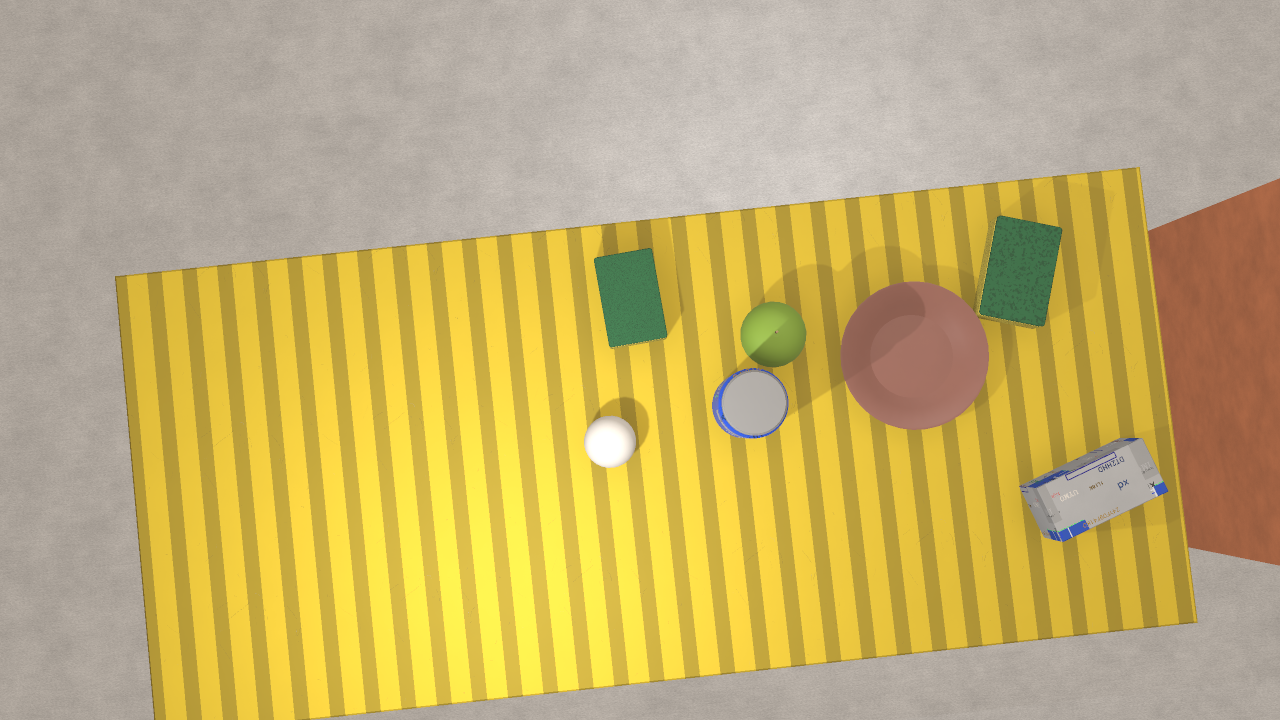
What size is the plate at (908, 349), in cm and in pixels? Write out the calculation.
Physical size: about 16.2 cm
Edge pixels: (862, 302), (966, 407)
Size in the image = sqrt((966 - 862)^2 + (407 - 302)^2) = 148 px
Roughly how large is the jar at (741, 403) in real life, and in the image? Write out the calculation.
Physical size: about 7.7 cm
Edge pixels: (712, 403), (787, 403)
Size in the image = 787 - 712 = 75 px
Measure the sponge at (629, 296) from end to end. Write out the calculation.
Physical size: about 9.9 cm
Edge pixels: (622, 253), (638, 343)
Size in the image = sqrt((638 - 622)^2 + (343 - 253)^2) = 91 px
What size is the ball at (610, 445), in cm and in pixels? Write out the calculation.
Physical size: about 5.5 cm
Edge pixels: (610, 416), (610, 467)
Size in the image = 467 - 416 = 51 px
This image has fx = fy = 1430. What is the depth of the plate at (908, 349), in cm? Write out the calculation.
Distance = focal length * physical size / size in the image = 1430 * 16.2 / 148 = 156.5 cm
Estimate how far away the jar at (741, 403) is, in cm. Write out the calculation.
Distance = focal length * physical size / size in the image = 1430 * 7.7 / 75 = 146.8 cm
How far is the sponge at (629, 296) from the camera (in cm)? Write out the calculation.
Distance = focal length * physical size / size in the image = 1430 * 9.9 / 91 = 155.6 cm
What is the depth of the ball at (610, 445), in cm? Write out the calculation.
Distance = focal length * physical size / size in the image = 1430 * 5.5 / 51 = 154.2 cm
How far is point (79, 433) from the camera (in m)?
2.458
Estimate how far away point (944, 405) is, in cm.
157.2
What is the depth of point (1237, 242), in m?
2.054
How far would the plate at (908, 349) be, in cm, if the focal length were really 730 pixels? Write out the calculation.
Distance = focal length * physical size / size in the image = 730 * 16.2 / 148 = 79.9 cm
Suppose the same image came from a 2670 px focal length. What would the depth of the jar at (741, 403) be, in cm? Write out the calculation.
Distance = focal length * physical size / size in the image = 2670 * 7.7 / 75 = 274.1 cm
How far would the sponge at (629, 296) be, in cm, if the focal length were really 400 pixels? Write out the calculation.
Distance = focal length * physical size / size in the image = 400 * 9.9 / 91 = 43.5 cm
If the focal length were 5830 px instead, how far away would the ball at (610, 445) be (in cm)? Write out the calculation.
Distance = focal length * physical size / size in the image = 5830 * 5.5 / 51 = 628.7 cm
